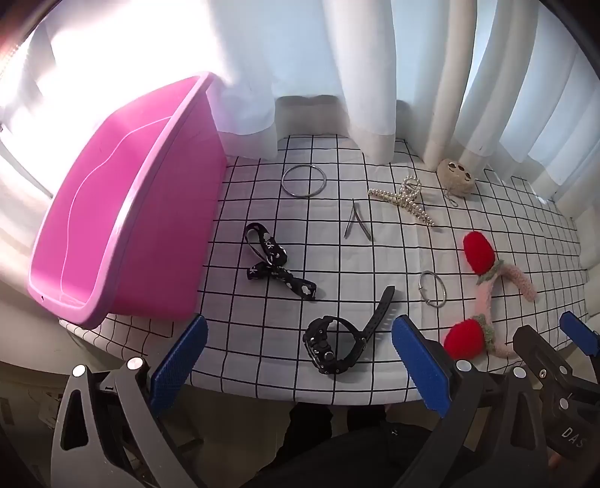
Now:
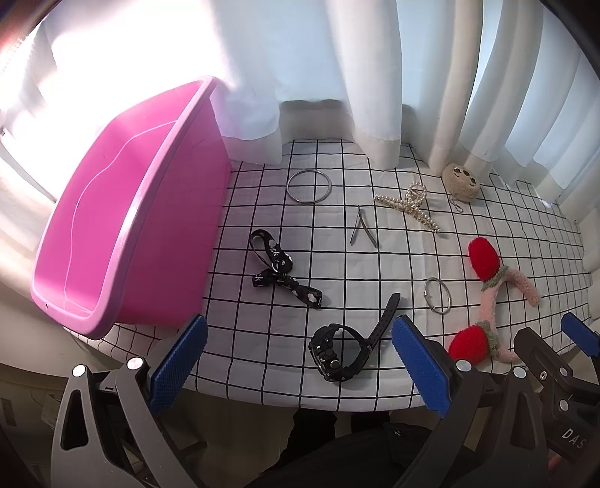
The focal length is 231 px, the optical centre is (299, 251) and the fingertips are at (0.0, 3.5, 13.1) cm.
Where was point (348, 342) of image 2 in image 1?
[343, 335]
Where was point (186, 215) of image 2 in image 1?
[180, 207]
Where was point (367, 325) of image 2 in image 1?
[362, 317]
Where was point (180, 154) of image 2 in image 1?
[175, 147]
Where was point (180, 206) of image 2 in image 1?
[175, 198]
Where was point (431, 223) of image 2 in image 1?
[425, 217]
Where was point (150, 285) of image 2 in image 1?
[144, 275]
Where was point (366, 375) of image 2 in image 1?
[361, 368]
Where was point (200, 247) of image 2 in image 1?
[195, 241]
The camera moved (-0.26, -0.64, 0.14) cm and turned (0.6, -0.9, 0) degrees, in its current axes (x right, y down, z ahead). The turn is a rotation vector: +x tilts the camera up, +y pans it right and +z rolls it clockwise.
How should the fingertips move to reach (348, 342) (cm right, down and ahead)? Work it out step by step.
Match in image 1: (343, 335)
Lens distortion: small
Without the rotation = (343, 335) rotated by (-0.6, 0.9, 0) degrees = (347, 338)
Disparity in y = 338 - 342 = -4 px, too small to triangulate
Estimated depth: about 27.0 cm
Right of the camera: about 6.2 cm
Down from the camera: about 11.5 cm
Offset = (right, down, depth) - fingertips = (6.2, 11.5, 27.0) - (0.0, 3.5, 13.1) = (6.2, 8.0, 13.9) cm
Between the fingers? no
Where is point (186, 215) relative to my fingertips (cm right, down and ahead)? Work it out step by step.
Match in image 1: (180, 207)
Lens distortion: too large to triangulate
Estimated depth: about 24.9 cm
Right of the camera: about -13.5 cm
Down from the camera: about -4.2 cm
Offset = (right, down, depth) - fingertips = (-13.5, -4.2, 24.9) - (0.0, 3.5, 13.1) = (-13.5, -7.7, 11.8) cm
Between the fingers? no
